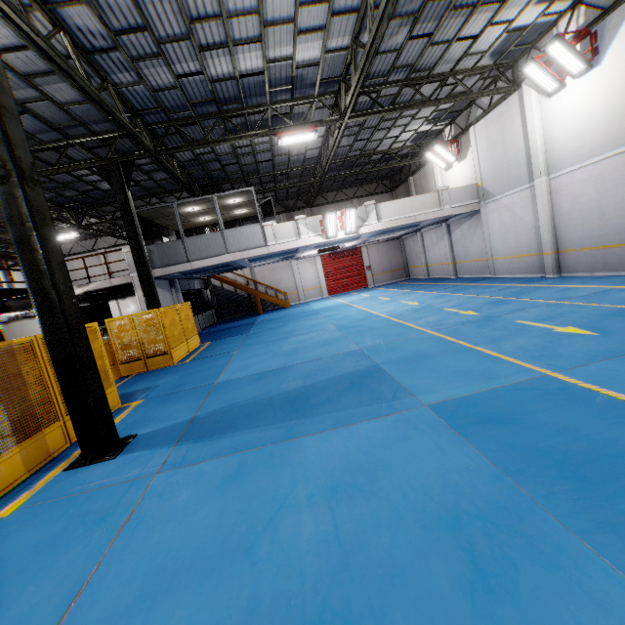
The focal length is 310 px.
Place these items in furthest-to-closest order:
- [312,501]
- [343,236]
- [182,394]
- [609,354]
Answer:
[343,236], [182,394], [609,354], [312,501]

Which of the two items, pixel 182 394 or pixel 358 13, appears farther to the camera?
pixel 358 13

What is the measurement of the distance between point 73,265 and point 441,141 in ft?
97.4

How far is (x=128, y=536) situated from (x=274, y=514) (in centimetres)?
159

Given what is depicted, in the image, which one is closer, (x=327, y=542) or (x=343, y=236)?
(x=327, y=542)

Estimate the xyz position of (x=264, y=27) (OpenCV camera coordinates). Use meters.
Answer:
(-1.33, -7.81, 8.57)

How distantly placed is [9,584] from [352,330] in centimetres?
957

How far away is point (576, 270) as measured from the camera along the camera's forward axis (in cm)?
1234

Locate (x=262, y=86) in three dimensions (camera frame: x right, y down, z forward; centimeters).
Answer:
(-180, -810, 1120)

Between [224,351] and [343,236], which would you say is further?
[343,236]

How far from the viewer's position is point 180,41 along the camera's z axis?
8.42 metres

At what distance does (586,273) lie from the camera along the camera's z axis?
12.0 metres

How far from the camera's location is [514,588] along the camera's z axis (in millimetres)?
2041

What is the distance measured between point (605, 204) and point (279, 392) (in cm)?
1274

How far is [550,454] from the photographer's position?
3152 millimetres

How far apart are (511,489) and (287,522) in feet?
6.85

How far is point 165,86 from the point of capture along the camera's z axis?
1013 centimetres

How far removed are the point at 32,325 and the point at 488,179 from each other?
27.1 m

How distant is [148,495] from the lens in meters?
3.93

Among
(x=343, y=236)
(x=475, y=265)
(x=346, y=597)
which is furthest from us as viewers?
(x=475, y=265)

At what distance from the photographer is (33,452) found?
5383 millimetres

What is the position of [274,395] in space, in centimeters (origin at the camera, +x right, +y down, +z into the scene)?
(-78, 172, 650)

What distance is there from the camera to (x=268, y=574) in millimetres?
2512
